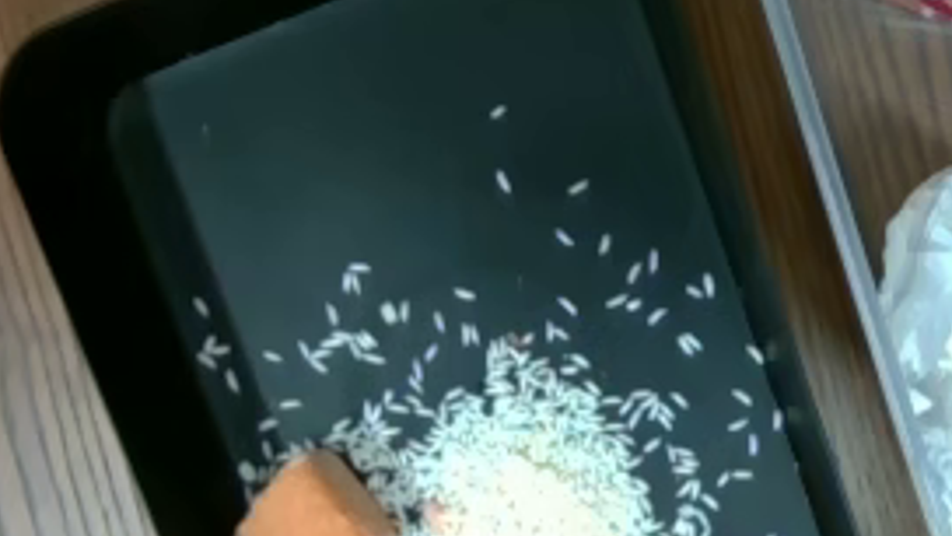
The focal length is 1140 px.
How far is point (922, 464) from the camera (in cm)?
25.1
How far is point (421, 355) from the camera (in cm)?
34.4
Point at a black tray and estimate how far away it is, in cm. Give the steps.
Position in the image: (194, 253)
Edges: (148, 498), (773, 281)
Apparent size = sqrt((773 - 148)^2 + (498 - 281)^2) = 662 px
True size ≈ 19.1 cm
Depth = focal length * true size / apparent size = 1140 * 19.1 / 662 = 32.9 cm
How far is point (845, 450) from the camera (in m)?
0.340
